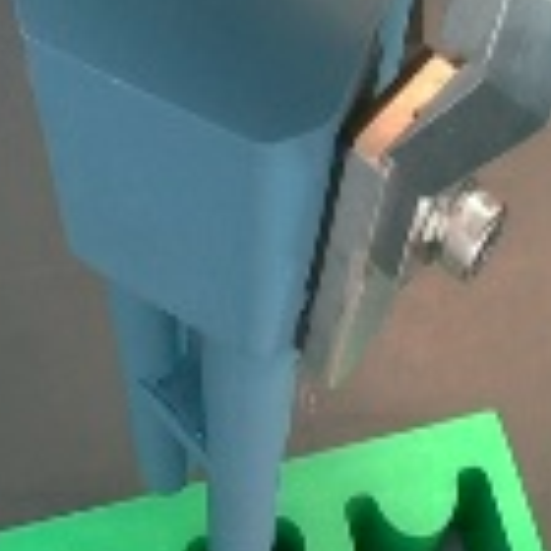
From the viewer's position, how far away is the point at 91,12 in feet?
0.41

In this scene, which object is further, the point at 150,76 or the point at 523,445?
the point at 523,445

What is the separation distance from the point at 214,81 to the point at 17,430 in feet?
1.04

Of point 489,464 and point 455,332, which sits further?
point 455,332

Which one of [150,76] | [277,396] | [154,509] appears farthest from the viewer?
[154,509]

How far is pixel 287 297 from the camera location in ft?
0.45

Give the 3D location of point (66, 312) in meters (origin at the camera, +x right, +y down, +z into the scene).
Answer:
(-0.119, 0.016, 0.427)

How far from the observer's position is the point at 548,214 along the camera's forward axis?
0.47m

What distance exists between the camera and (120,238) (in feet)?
0.47

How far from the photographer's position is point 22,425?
39.6cm

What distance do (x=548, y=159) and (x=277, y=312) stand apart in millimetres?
384

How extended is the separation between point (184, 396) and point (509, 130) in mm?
116

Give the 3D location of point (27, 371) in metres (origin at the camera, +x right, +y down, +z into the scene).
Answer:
(-0.137, 0.040, 0.410)

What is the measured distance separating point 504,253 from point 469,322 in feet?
0.14

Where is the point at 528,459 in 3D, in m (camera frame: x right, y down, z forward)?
(0.123, 0.069, 0.402)

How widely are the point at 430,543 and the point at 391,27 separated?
24.2 cm

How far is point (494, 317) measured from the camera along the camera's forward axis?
437 millimetres

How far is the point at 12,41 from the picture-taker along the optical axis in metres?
0.52

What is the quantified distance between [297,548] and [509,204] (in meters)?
0.21

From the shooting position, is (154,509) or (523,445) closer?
(154,509)

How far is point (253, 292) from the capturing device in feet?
0.43

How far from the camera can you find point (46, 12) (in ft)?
0.41

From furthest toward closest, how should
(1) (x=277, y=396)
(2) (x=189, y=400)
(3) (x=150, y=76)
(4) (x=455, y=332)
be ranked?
(4) (x=455, y=332), (2) (x=189, y=400), (1) (x=277, y=396), (3) (x=150, y=76)
